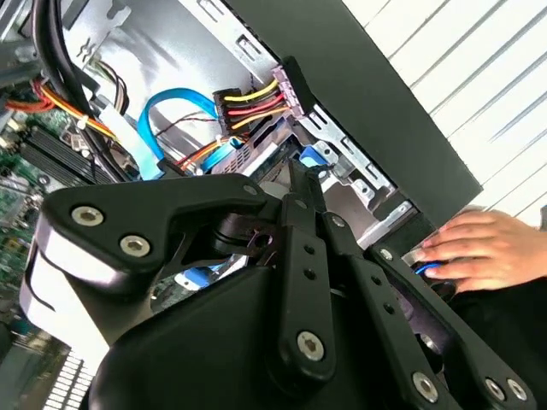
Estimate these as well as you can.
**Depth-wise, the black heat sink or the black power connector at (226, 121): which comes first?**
the black power connector

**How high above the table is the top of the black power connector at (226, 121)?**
15.8 centimetres

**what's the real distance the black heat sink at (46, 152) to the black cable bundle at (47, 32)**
16.7 centimetres

